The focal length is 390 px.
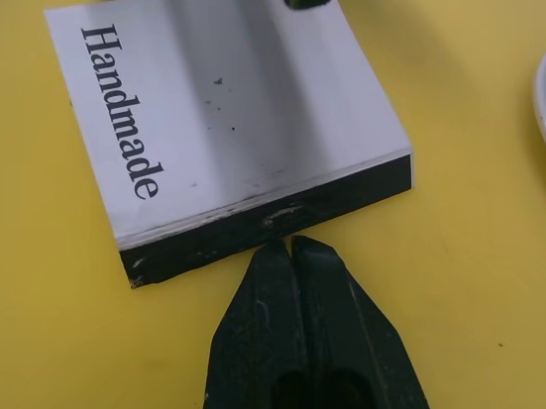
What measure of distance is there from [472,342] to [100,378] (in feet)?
0.278

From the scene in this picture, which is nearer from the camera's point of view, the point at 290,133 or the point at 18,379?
the point at 18,379

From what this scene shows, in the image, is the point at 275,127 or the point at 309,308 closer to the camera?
the point at 309,308

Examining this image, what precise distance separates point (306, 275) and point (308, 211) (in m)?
0.023

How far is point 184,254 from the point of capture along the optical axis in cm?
8.8

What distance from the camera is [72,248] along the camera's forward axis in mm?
88

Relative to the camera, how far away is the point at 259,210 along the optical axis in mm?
93

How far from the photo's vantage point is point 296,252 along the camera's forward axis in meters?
0.090

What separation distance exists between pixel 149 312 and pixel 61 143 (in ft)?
0.171

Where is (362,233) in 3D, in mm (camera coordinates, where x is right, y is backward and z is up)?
(23, -102, -8)

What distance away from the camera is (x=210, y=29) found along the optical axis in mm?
107

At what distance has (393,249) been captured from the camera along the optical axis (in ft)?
0.333

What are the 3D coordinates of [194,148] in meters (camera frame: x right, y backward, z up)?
(-0.019, -0.093, 0.014)

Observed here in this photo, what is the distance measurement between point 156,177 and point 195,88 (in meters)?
0.027

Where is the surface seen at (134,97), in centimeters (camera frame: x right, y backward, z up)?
(-3.5, -9.5, 2.7)

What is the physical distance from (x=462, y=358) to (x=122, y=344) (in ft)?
0.253

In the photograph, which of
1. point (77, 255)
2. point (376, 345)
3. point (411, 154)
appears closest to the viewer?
point (376, 345)

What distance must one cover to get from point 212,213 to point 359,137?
4.5 centimetres

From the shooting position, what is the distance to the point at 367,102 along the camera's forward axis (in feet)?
0.362

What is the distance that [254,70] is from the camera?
106mm

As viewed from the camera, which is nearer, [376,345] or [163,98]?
[376,345]

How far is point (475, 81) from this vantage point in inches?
5.45

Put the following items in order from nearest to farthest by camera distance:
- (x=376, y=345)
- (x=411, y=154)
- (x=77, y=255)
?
(x=376, y=345), (x=77, y=255), (x=411, y=154)
